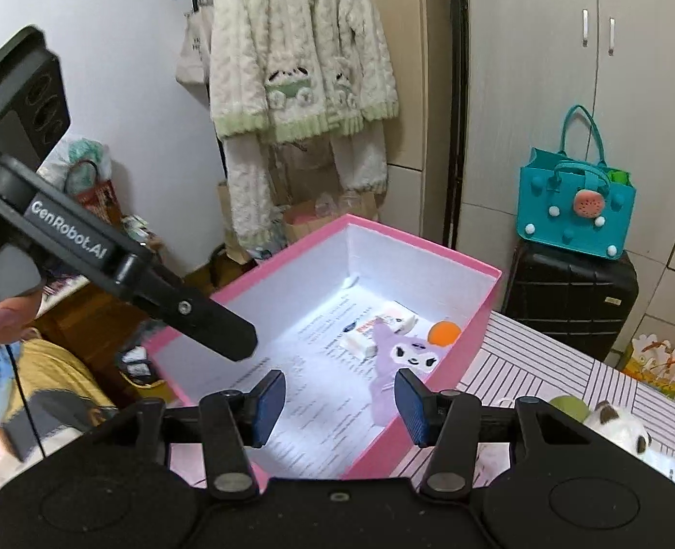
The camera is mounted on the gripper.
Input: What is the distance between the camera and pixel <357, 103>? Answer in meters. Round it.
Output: The depth is 0.96 m.
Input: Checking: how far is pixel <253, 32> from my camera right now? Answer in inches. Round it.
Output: The camera is 27 in from pixel <253, 32>.
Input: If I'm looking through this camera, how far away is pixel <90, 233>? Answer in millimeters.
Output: Estimated at 92 mm.
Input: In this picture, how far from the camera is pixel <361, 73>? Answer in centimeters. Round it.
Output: About 92 cm from the camera.
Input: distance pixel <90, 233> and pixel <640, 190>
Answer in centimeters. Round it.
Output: Roughly 109 cm in a straight line.
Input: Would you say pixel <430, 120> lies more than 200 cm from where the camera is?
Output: No
